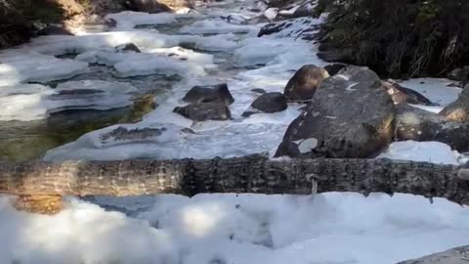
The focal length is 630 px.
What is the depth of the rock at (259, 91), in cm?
803.9
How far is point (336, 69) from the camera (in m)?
8.387
